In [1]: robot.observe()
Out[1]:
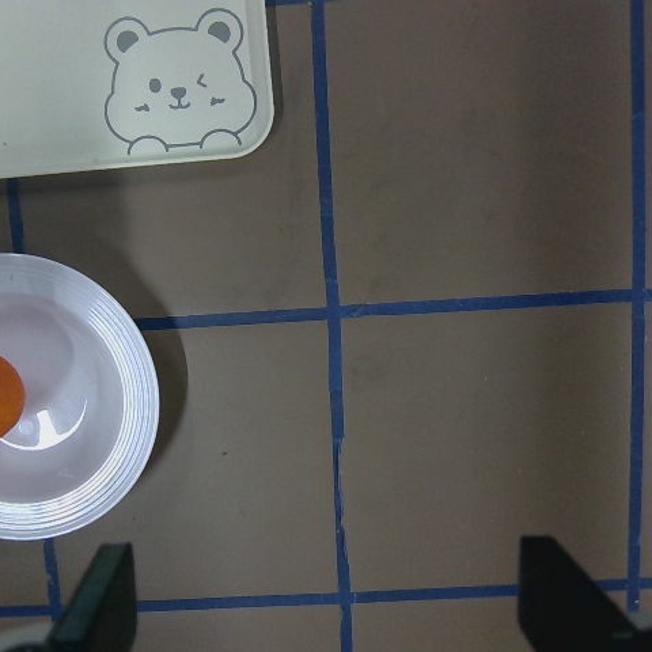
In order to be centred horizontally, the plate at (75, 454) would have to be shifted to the right.
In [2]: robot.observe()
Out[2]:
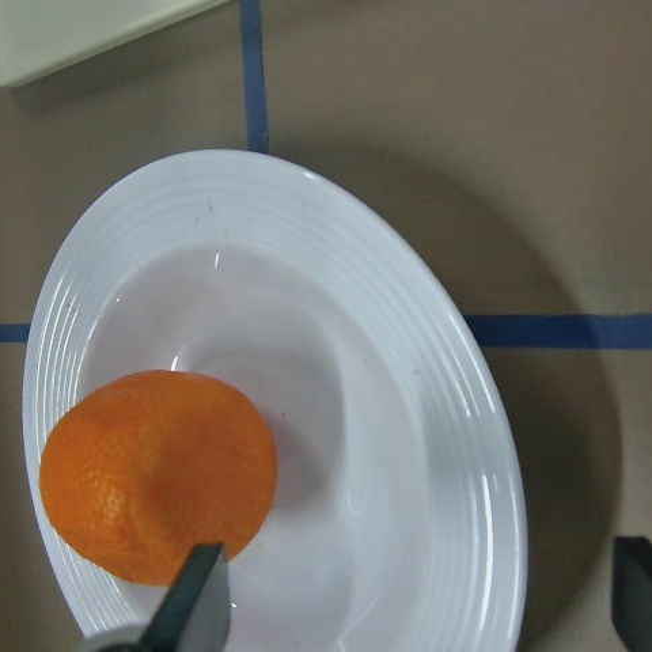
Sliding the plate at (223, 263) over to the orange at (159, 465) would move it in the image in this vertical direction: down.
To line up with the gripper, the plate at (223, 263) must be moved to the right in this image.
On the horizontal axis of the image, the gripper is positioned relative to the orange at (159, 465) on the right.
